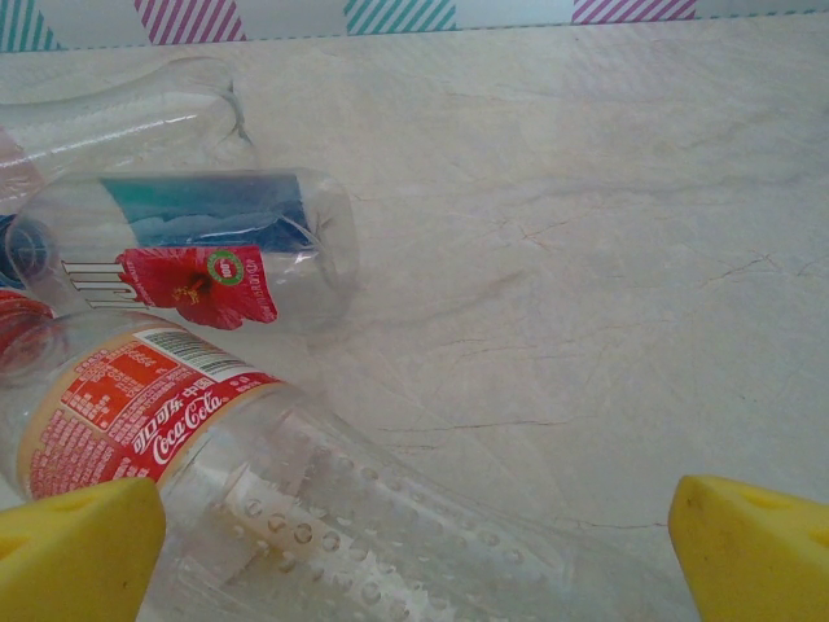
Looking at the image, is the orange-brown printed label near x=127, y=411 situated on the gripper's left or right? Left, no doubt.
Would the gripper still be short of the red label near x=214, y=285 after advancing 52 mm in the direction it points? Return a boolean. true
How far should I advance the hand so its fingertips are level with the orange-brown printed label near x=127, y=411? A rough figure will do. Close to 3 cm.
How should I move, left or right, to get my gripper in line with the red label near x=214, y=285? The answer is left.
